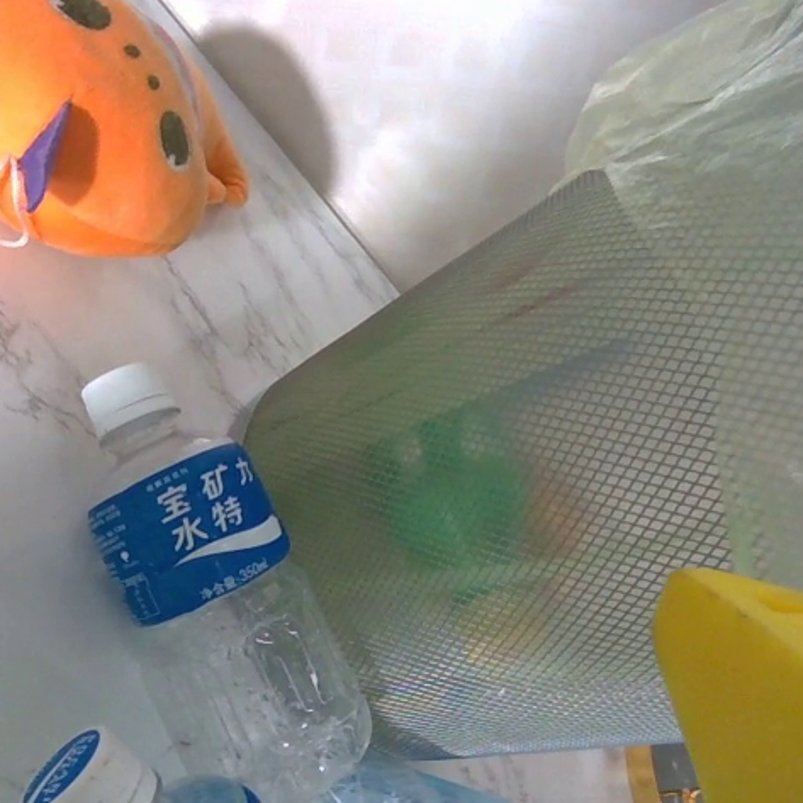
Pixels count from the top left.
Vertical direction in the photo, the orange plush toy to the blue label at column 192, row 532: down.
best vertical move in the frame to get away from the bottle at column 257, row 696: up
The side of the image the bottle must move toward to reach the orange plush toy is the left.
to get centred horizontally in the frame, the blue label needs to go right.
